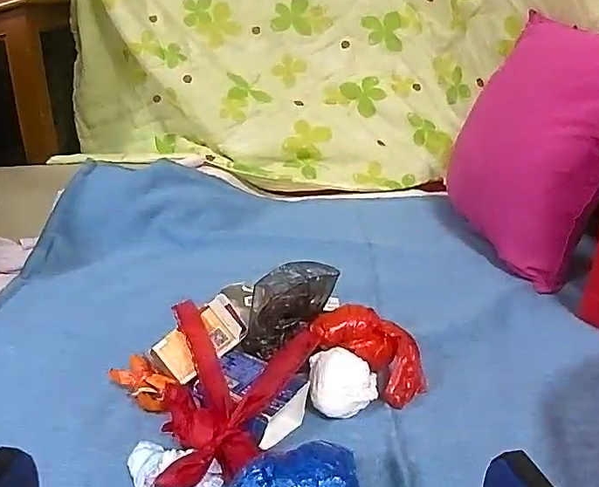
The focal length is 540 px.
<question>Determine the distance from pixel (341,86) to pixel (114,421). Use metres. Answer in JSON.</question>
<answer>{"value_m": 0.888}</answer>
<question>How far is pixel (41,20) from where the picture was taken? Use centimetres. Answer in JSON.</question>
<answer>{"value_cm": 104.8}</answer>
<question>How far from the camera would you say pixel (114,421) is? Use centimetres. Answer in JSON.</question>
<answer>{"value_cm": 45.7}</answer>
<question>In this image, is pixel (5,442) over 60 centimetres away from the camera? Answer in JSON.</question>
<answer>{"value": false}</answer>
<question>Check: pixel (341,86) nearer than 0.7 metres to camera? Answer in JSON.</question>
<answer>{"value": false}</answer>
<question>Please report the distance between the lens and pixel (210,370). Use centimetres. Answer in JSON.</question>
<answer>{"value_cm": 44.3}</answer>
